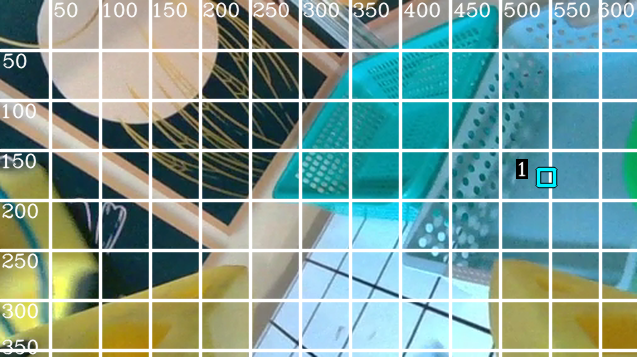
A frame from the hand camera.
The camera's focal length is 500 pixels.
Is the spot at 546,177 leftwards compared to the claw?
Nope.

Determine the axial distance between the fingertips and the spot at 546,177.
32.3 cm.

